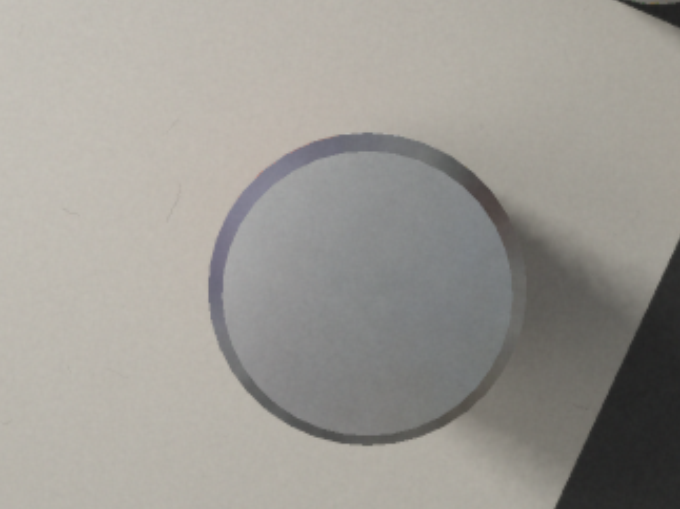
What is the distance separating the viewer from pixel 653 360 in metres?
0.30

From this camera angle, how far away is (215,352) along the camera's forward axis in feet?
1.00

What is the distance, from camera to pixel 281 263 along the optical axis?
0.19 m

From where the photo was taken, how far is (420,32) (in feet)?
0.94

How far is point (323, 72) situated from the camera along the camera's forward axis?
0.947ft

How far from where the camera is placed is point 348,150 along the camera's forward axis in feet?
0.60

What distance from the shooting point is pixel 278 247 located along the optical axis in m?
0.19

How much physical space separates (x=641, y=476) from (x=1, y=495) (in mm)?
243

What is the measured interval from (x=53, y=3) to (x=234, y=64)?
0.207ft

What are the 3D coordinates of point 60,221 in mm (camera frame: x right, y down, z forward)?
(-98, -11, 300)

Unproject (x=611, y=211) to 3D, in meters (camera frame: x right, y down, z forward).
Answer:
(0.098, -0.016, 0.291)

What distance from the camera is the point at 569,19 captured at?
28.3 centimetres

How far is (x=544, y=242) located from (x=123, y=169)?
0.497 feet
